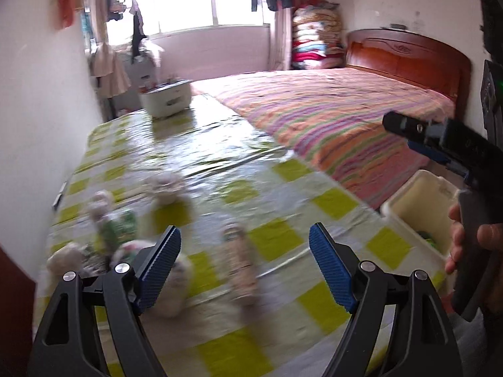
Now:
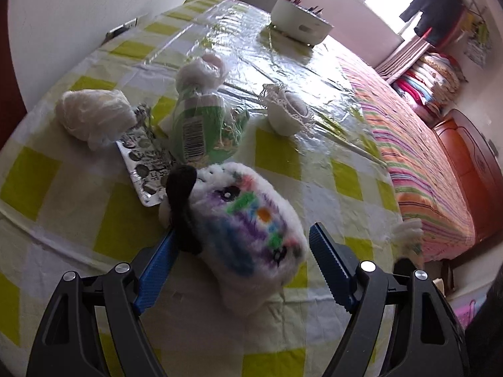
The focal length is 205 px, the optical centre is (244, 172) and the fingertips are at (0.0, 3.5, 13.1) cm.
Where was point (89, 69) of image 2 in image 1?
[53, 240]
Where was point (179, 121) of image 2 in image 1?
[103, 240]
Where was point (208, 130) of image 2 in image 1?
[112, 235]
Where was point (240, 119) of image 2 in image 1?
[127, 218]
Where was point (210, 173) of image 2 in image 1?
[115, 254]
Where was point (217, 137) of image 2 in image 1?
[116, 236]
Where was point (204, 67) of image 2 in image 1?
[93, 206]
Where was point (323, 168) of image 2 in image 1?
[210, 200]
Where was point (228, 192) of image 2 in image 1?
[122, 257]
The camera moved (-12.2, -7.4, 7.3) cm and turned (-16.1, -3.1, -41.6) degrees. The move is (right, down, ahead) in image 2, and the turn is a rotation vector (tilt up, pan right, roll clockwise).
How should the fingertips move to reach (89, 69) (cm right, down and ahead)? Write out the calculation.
Same point in image 1: (53, 240)
Lens distortion: too large to triangulate
Depth ≈ 17.0 cm
Right of the camera ≈ -19.0 cm
Down from the camera ≈ -12.5 cm
Offset = (right, down, depth) - fingertips = (-19.0, -12.5, 17.0) - (0.0, 3.5, 13.1) = (-19.0, -16.0, 3.9) cm
Between the fingers? no
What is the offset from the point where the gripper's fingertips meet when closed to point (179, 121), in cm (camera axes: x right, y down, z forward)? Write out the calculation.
Same point in image 1: (103, 240)
Lens distortion: too large to triangulate
Depth ≈ 14.4 cm
Right of the camera ≈ -4.9 cm
Down from the camera ≈ -3.7 cm
Offset = (right, down, depth) - fingertips = (-4.9, -3.7, 14.4) - (0.0, 3.5, 13.1) = (-4.9, -7.2, 1.3) cm
Between the fingers? no
